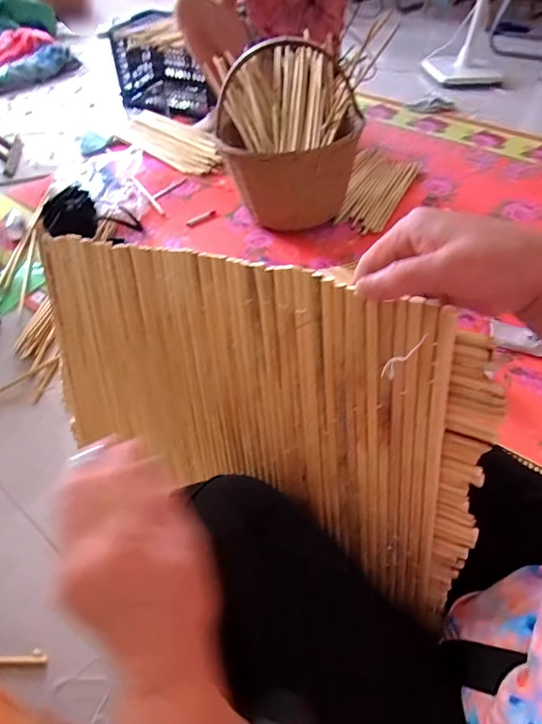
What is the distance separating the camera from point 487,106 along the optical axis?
1711 millimetres

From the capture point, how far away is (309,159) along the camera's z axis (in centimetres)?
106.5

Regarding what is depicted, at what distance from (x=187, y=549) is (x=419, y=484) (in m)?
0.177

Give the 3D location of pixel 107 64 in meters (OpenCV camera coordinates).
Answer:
(-0.751, -1.368, 2.036)

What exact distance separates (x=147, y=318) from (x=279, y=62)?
1.109 metres

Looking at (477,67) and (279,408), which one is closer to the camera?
(279,408)

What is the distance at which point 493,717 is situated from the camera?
11.30 inches

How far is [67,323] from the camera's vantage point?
1.793 feet

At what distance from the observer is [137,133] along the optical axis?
1597mm

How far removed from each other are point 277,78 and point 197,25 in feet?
1.005

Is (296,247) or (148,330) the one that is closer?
(148,330)

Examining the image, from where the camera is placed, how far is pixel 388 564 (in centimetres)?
39.2

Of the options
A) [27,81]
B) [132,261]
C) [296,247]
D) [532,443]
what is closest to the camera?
[132,261]

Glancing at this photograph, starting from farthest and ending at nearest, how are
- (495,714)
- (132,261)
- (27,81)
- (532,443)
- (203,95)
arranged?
(27,81), (203,95), (532,443), (132,261), (495,714)

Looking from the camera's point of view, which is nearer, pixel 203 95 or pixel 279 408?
pixel 279 408

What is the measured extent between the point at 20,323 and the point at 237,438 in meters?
0.830

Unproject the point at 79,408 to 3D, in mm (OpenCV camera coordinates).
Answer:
(-258, 63, 598)

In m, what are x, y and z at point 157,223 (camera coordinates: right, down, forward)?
(-0.327, -0.400, 1.278)

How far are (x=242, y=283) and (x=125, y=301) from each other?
172mm

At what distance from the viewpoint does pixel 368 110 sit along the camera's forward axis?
1.636m

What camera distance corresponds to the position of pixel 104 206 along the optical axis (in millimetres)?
1273

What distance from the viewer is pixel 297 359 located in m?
0.346

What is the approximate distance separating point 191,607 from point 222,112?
4.133ft
